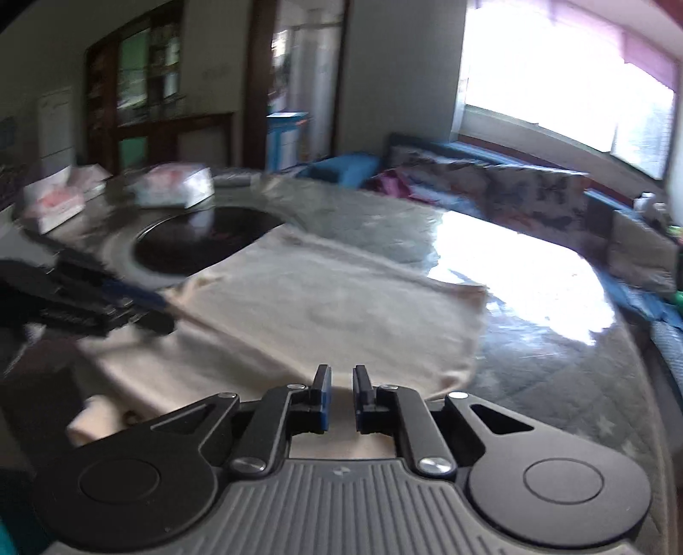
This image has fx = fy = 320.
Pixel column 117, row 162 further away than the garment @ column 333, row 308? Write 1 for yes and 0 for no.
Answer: 1
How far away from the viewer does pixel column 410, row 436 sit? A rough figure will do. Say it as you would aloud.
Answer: Seven centimetres.
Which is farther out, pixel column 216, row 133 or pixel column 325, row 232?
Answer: Pixel column 216, row 133.
